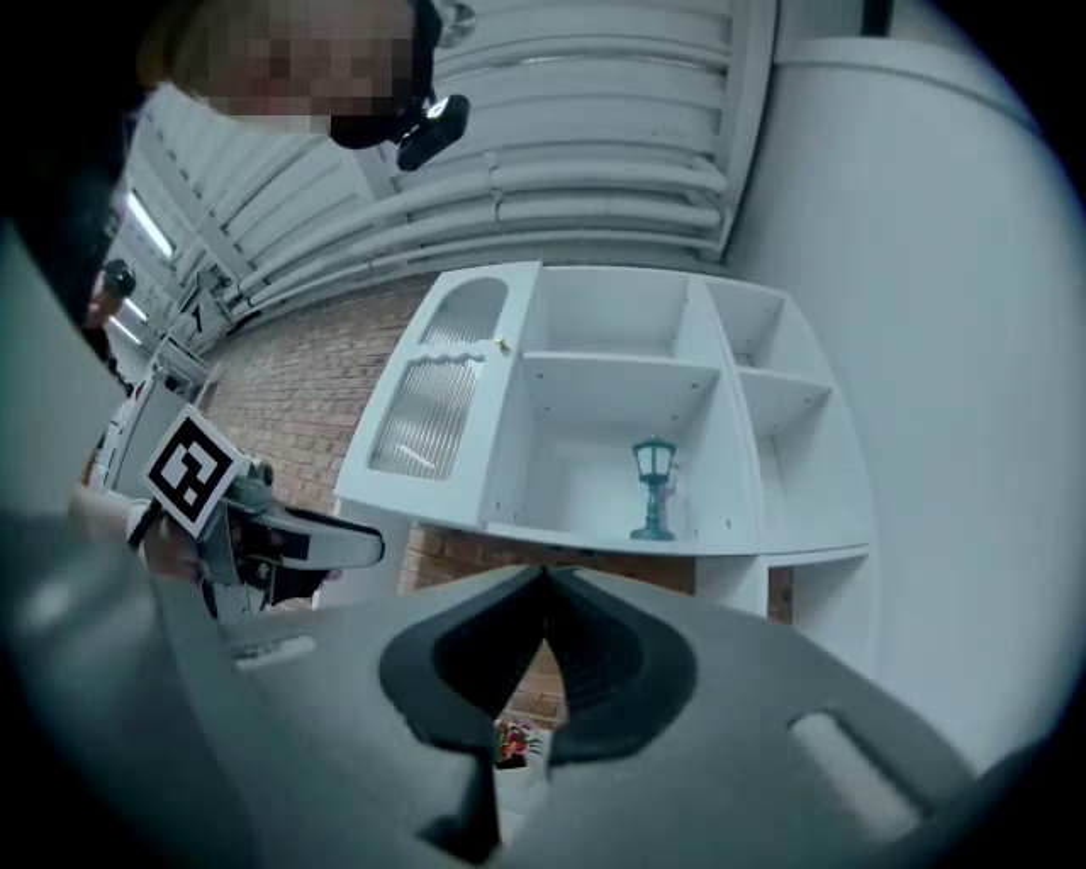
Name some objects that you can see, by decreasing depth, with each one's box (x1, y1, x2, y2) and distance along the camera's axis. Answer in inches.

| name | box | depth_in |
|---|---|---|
| white cabinet | [336, 263, 872, 558] | 18.7 |
| teal lantern | [630, 436, 675, 541] | 16.4 |

